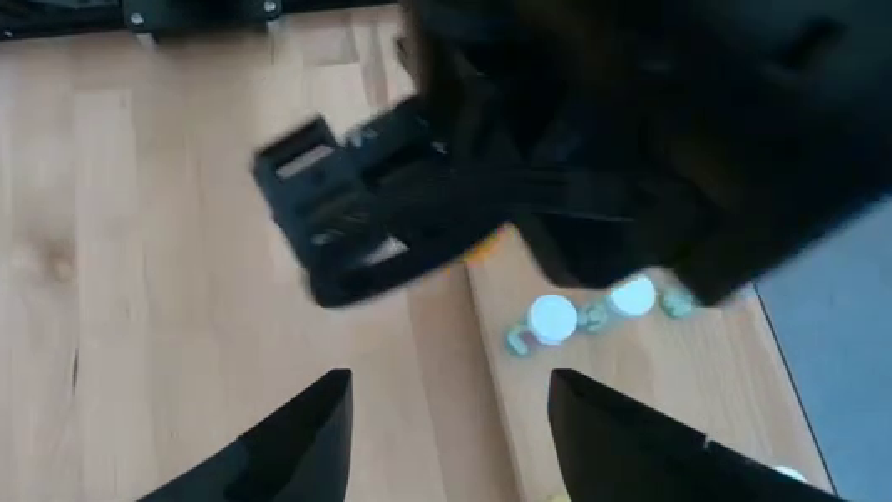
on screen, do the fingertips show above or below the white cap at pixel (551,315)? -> below
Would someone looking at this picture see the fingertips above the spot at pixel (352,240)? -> no
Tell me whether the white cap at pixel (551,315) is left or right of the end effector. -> right
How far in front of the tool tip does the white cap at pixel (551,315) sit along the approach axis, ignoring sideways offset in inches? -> 7
